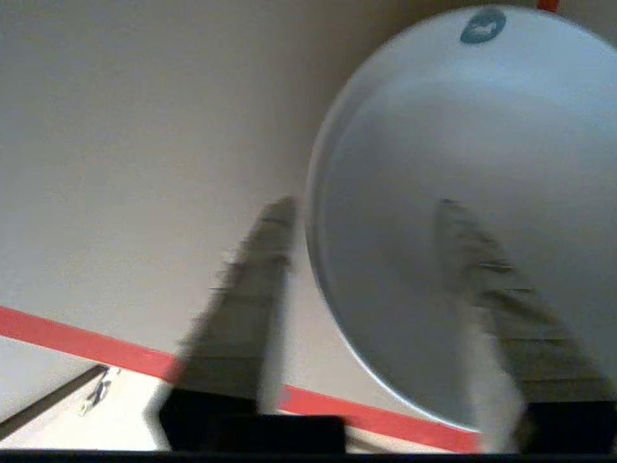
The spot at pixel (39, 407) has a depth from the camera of 32.6 centimeters.
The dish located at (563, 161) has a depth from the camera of 13.9 centimeters.
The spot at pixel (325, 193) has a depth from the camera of 12.6 centimeters.
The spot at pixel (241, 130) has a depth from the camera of 15.9 centimeters.
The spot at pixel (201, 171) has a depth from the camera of 15.6 centimeters.
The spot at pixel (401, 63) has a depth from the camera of 12.3 centimeters.
